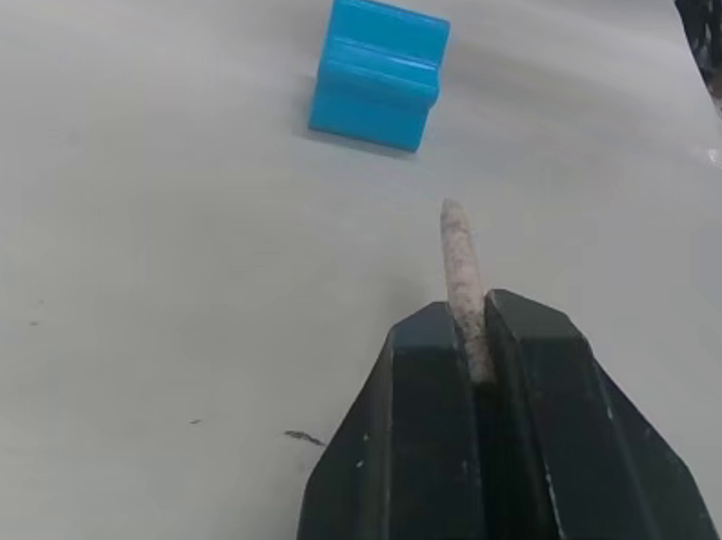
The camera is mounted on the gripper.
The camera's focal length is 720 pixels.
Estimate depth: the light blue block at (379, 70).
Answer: 16.5 cm.
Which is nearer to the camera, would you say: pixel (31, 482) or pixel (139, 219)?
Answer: Pixel (31, 482).
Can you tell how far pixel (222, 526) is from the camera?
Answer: 9.7 cm.
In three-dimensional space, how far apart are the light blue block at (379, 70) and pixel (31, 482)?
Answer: 11.1 cm.
